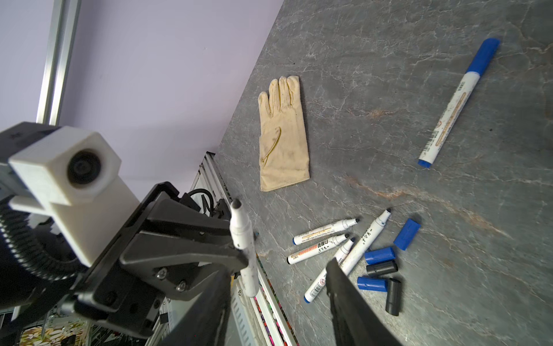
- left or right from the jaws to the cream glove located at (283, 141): right
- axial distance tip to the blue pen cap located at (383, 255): 4 inches
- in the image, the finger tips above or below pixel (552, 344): above
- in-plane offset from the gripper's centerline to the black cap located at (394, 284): right by 5 inches, down by 5 inches
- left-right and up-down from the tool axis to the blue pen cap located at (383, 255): right by 5 inches, down by 4 inches
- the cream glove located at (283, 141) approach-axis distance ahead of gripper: 13 inches
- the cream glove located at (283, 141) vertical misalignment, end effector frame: down by 2 inches
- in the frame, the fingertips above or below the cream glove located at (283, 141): below
